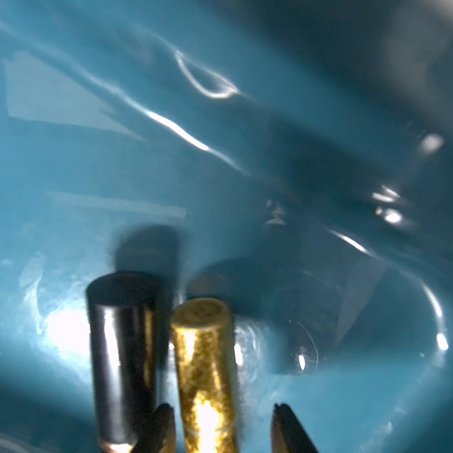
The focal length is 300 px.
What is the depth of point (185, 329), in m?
0.080
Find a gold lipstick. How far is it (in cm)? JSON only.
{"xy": [200, 321], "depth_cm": 8.1}
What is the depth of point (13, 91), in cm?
7.4
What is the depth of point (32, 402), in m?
0.109
